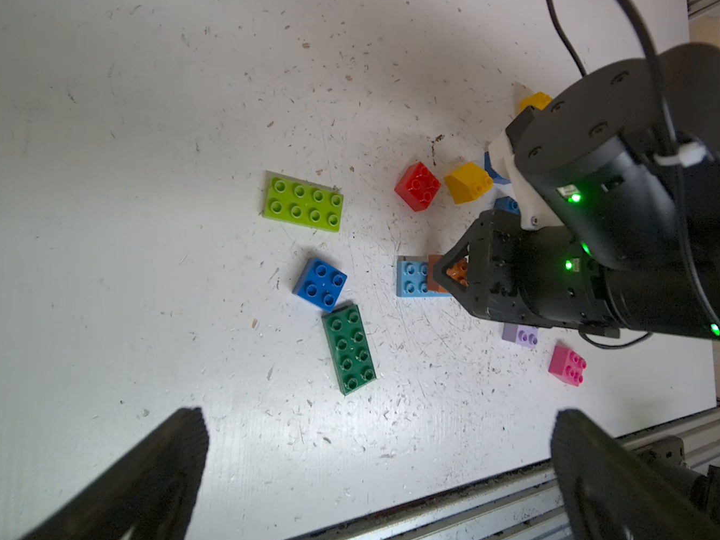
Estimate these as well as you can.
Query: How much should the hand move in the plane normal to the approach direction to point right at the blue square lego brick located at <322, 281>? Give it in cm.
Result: You'd move 4.6 cm left and 8.0 cm down.
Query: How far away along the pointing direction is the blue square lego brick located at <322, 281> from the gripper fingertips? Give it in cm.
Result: About 17.6 cm, forward only.
